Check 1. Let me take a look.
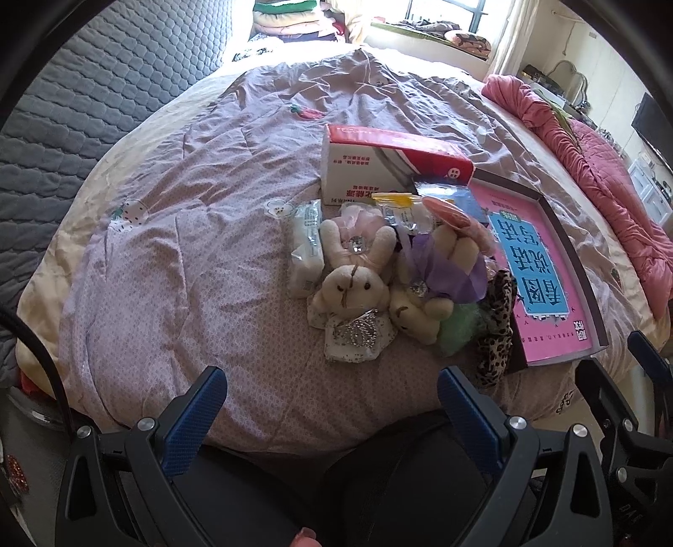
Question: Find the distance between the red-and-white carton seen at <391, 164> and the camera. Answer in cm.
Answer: 25.3 cm.

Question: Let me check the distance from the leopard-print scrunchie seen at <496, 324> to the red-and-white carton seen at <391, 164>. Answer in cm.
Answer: 19.5 cm.

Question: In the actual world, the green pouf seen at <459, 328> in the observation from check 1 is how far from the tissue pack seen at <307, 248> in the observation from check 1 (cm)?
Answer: 14.2 cm.

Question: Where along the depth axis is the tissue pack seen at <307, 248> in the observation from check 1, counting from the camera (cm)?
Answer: 20.0 cm.

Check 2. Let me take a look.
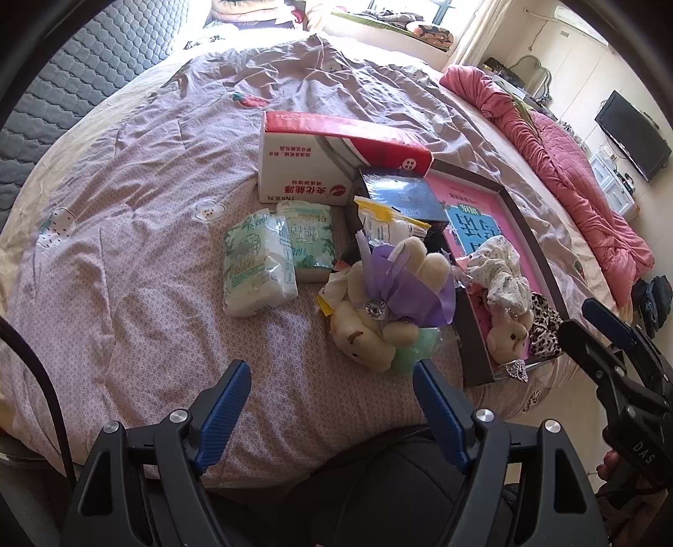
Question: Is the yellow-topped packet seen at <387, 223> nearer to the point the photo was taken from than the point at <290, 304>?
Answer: Yes.

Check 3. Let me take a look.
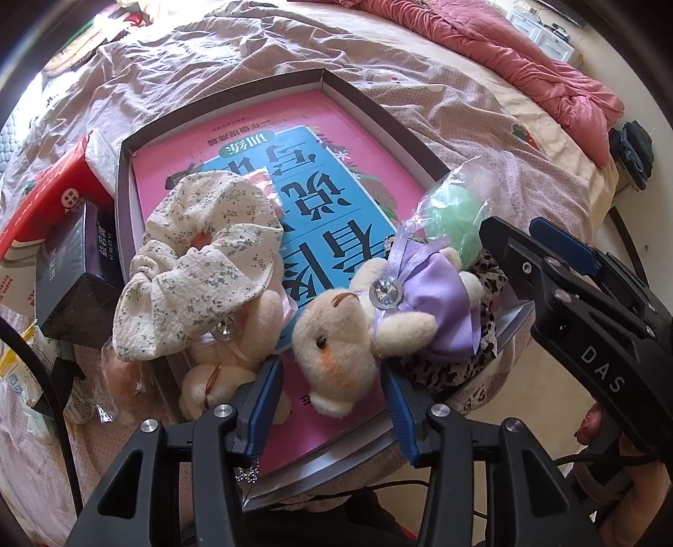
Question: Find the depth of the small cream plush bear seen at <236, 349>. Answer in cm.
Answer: 11.4 cm.

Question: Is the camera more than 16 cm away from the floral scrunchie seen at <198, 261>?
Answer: No.

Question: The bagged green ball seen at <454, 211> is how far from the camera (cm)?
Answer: 13.6 cm.

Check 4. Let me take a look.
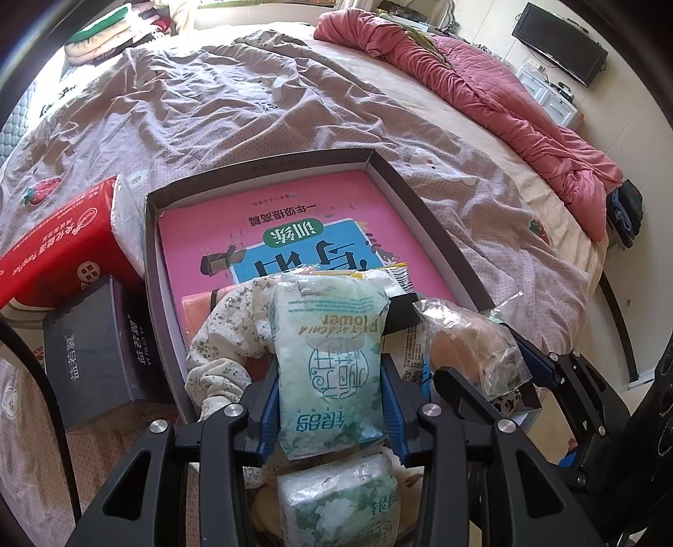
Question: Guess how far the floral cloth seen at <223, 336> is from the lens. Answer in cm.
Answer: 11.4 cm.

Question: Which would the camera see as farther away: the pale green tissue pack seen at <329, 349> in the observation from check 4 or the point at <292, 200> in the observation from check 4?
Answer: The point at <292, 200> in the observation from check 4.

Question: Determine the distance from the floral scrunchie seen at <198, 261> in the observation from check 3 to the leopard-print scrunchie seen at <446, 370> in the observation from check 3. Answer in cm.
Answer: 12.3 cm.

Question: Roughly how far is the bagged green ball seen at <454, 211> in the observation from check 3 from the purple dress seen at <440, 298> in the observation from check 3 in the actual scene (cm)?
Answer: 6.6 cm.

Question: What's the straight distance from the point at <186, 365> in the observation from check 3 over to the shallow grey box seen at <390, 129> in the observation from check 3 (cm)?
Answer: 23.5 cm.

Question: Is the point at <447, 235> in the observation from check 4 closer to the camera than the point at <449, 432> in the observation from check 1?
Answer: No.

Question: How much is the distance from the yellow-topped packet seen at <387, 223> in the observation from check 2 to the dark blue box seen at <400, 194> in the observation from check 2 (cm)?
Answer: 6.2 cm.

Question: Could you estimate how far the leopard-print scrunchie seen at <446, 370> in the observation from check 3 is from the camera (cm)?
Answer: 11.2 cm.

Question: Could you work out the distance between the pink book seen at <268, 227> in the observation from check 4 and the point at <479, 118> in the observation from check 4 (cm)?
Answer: 67.2 cm.

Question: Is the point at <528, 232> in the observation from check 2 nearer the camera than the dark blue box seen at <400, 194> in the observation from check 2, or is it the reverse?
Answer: The dark blue box seen at <400, 194> in the observation from check 2.

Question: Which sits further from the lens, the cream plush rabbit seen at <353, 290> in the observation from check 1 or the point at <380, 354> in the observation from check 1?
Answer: The point at <380, 354> in the observation from check 1.

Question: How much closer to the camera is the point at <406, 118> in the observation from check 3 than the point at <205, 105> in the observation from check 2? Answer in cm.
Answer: 9.8 cm.

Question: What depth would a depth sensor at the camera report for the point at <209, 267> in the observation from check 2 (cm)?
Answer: 20.4 cm.

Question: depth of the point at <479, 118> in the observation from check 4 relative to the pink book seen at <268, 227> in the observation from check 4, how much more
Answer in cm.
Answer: 28.9 cm.

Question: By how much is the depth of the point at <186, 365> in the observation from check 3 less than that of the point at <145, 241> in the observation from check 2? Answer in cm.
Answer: 6.4 cm.

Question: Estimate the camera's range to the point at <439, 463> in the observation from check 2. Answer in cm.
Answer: 15.3 cm.

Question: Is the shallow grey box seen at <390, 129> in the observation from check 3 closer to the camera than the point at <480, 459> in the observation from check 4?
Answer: No.

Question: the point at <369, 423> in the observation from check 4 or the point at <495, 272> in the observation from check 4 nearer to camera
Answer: The point at <369, 423> in the observation from check 4.

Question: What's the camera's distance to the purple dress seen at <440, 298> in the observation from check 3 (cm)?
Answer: 10.4 cm.

